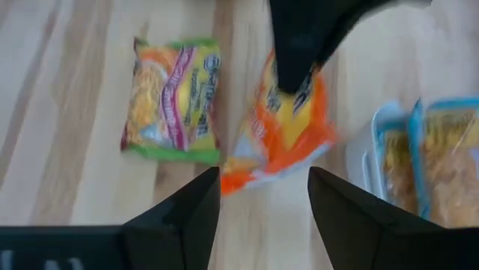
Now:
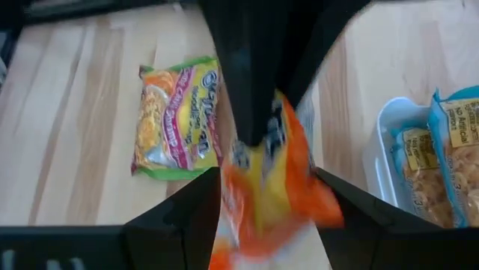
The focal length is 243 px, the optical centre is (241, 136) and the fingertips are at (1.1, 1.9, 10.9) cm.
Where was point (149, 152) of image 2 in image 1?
[143, 129]
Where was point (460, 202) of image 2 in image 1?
[427, 194]
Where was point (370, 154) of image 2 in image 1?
[357, 149]
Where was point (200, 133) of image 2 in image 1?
[199, 116]
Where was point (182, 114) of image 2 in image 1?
[182, 94]
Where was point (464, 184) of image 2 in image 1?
[432, 179]
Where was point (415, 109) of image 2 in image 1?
[399, 114]
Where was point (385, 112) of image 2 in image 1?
[378, 114]
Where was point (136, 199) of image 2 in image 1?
[125, 177]
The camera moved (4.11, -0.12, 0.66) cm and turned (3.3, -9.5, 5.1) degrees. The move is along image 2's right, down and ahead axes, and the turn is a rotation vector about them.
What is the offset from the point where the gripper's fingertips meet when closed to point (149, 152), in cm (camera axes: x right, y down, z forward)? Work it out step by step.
Same point in image 1: (143, 129)
Lens distortion: small
Without the rotation = (143, 129) rotated by (-3.3, 9.5, -5.1) degrees = (188, 150)
Disparity in x = 188 - 149 = 39 px
Pixels from centre = 188 - 241 = -53 px
Depth = (focal length * move right - pixels from centre * move ahead) / disparity = (243 * 4.11 - (-53) * 0.66) / 39 = (998.73 - (-34.98)) / 39 = 1033.71 / 39 = 26.5 cm
Right of the camera = (x - centre x) * depth / focal length = (149 - 241) * 26.5 / 243 = -10.0 cm
Down from the camera = (y - centre y) * depth / focal length = (152 - 136) * 26.5 / 243 = 1.7 cm
Offset = (right, down, depth) - fingertips = (-10.0, 1.7, 26.5) - (1.1, 1.9, 10.9) = (-11.1, -0.2, 15.6) cm
Between the fingers? no
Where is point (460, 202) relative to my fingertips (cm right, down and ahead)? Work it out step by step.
Same point in image 1: (427, 194)
Lens distortion: small
Without the rotation = (427, 194) rotated by (-3.3, 9.5, -5.1) degrees = (511, 198)
Disparity in x = 511 - 460 = 51 px
Pixels from centre = 511 - 241 = 270 px
Depth = (focal length * move right - pixels from centre * move ahead) / disparity = (243 * 4.11 - 270 * 0.66) / 51 = (998.73 - 178.2) / 51 = 820.53 / 51 = 16.1 cm
Right of the camera: about 14.7 cm
Down from the camera: about 4.5 cm
Offset = (right, down, depth) - fingertips = (14.7, 4.5, 16.1) - (1.1, 1.9, 10.9) = (13.6, 2.6, 5.2) cm
Between the fingers? no
